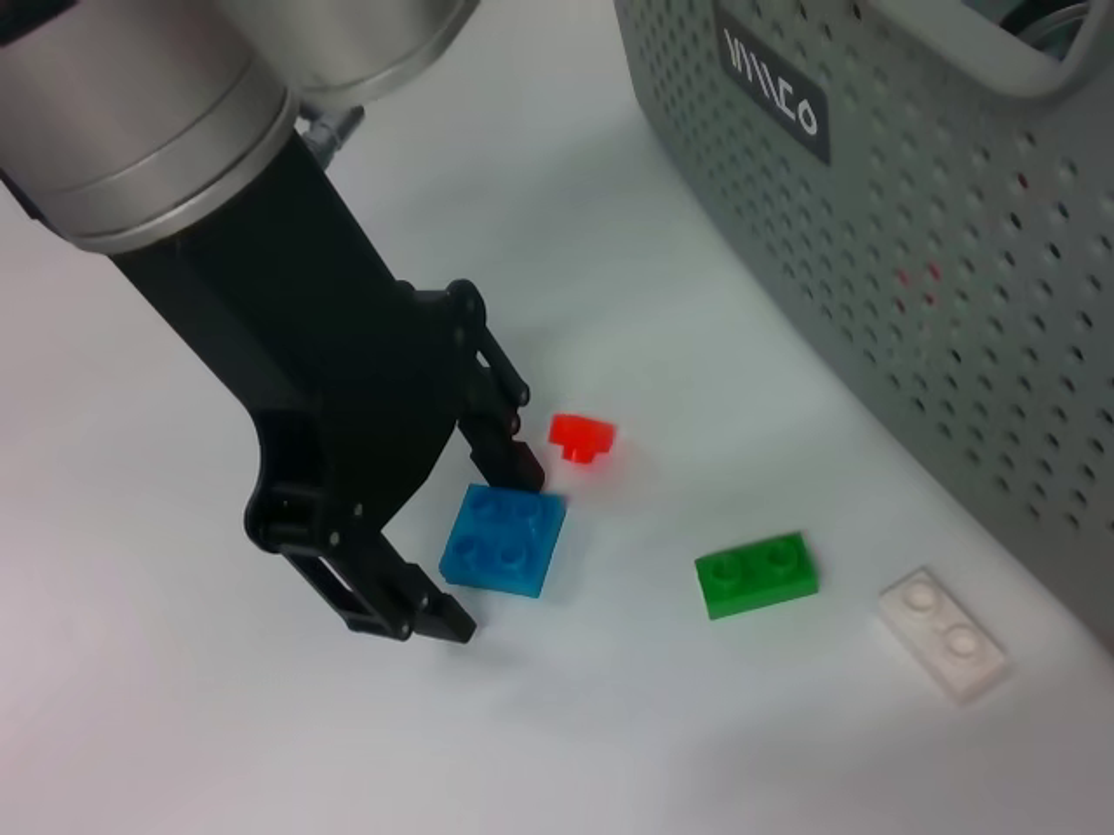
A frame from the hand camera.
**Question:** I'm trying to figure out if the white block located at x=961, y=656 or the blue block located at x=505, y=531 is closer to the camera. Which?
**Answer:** The white block.

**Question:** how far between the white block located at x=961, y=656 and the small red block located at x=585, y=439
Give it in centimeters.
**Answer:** 12.5 cm.

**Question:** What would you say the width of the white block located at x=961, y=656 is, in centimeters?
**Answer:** 1.8 cm.

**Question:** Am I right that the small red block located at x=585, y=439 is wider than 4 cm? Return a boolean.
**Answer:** False

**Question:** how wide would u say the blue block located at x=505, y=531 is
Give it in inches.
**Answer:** 1.2 in.

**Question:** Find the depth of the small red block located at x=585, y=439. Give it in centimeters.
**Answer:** 33.1 cm.

